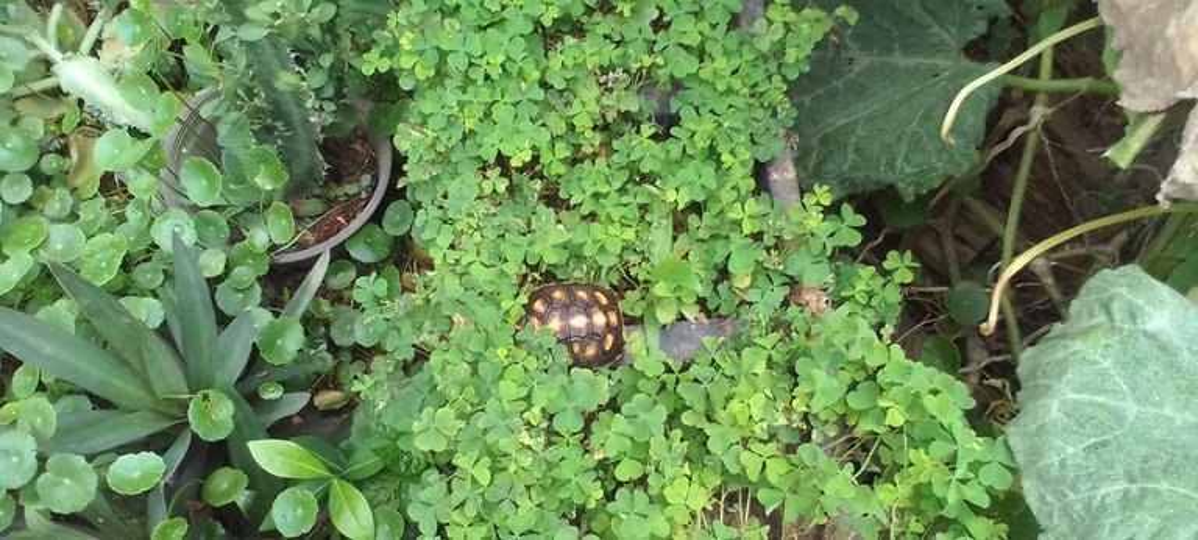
**how far apart the plant stem at (1017, 203) and the plant pot edge at (281, 258)
[centimetres] Say it as you would aloud.**
Sixty-four centimetres

**I want to know how far the vine stem at (1008, 69) is from the camera. [centimetres] Say it as you would aloud.**
One hundred fourteen centimetres

**Estimate, in the real 3D scene, the distance from the broad green leaf at (195, 319) to the tortoise shell at (579, 320). [centimetres] Say it as you would aloud.**
Thirty-one centimetres

**Given the tortoise shell and the plant pot edge, return the one farther from the camera.**
The plant pot edge

